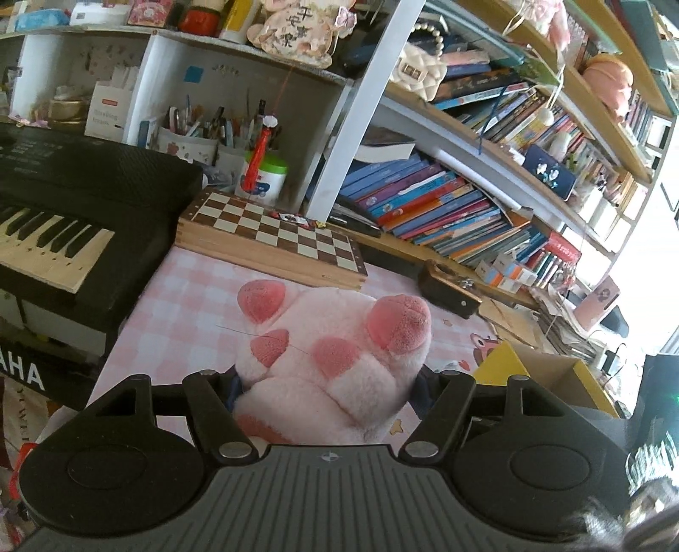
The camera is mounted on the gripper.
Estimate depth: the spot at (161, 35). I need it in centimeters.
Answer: 39.7
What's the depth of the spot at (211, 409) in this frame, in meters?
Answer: 0.076
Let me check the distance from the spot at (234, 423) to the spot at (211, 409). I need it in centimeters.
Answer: 0.9
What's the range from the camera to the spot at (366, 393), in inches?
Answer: 3.7
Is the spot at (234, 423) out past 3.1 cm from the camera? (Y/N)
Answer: Y
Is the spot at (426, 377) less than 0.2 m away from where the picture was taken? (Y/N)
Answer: Y
